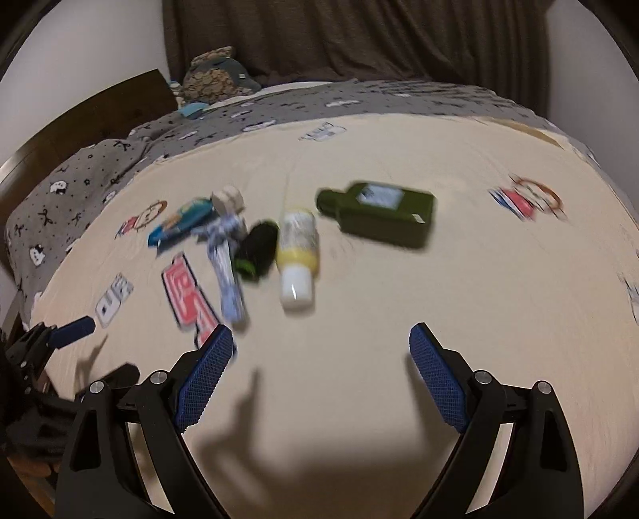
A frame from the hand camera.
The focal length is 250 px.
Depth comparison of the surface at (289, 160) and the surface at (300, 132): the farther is the surface at (300, 132).
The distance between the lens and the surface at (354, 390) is 12.5 cm.
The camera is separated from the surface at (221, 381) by 14.0 cm.
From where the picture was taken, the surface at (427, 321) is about 14.4 cm away.
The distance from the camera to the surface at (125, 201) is 44.9 cm.
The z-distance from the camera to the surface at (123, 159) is 67.0 cm.
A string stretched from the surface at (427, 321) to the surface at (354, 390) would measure 6.3 cm.
